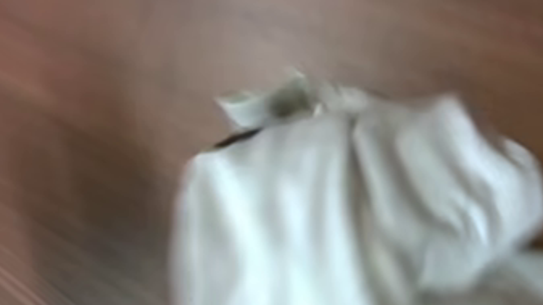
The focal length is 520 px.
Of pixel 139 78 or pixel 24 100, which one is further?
pixel 24 100

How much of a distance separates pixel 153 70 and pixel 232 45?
0.064 m

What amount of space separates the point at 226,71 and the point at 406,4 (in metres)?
0.118

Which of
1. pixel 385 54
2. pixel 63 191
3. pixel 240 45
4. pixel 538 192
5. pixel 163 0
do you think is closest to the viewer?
pixel 538 192

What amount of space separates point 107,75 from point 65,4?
0.071 metres

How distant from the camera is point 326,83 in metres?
0.297

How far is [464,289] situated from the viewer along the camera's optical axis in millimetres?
245

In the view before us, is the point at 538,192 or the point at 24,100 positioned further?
the point at 24,100

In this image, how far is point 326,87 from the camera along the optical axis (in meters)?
0.297

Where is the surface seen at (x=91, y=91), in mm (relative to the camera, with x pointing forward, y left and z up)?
(395, 126, 43)

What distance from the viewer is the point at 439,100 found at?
0.858ft

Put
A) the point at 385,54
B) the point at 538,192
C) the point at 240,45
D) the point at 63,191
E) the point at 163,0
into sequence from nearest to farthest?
the point at 538,192
the point at 385,54
the point at 240,45
the point at 163,0
the point at 63,191

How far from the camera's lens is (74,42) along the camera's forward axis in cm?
40.7

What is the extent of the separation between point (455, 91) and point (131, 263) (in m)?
0.241

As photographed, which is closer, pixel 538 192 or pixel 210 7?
pixel 538 192

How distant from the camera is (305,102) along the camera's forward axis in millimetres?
303

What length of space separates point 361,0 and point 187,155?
145 mm

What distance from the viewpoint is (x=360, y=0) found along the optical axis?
0.290 m

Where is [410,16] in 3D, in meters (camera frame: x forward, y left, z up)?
(0.275, -0.074, 0.071)

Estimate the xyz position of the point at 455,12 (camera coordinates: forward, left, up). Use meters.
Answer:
(0.262, -0.094, 0.071)

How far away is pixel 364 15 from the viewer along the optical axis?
28.8 centimetres

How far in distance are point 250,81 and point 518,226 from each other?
17.5cm

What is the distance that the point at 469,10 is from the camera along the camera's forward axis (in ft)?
0.848
